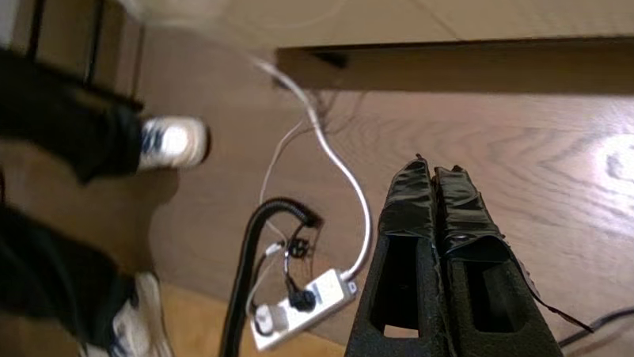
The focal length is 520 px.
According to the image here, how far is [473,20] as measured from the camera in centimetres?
59.8

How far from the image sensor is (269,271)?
98.6 centimetres

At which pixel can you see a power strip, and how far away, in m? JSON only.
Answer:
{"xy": [328, 293], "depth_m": 0.848}

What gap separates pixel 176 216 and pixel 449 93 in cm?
71.5

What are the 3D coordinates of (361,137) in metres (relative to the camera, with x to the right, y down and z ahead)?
(0.078, -0.069, 0.885)

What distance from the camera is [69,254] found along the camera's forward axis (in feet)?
3.824

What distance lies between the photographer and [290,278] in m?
0.877

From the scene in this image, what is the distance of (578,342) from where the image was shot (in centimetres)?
60.8

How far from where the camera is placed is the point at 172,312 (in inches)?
46.09

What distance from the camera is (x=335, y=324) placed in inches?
34.10

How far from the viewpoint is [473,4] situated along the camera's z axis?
555 millimetres

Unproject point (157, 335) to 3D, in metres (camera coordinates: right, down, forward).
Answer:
(-0.352, 0.352, 1.182)

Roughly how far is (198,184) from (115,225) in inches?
13.53

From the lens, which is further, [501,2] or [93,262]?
[93,262]

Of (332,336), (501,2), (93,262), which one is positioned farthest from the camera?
(93,262)

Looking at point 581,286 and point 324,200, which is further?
point 324,200

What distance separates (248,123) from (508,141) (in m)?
0.575

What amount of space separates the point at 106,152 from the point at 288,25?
60.1 centimetres
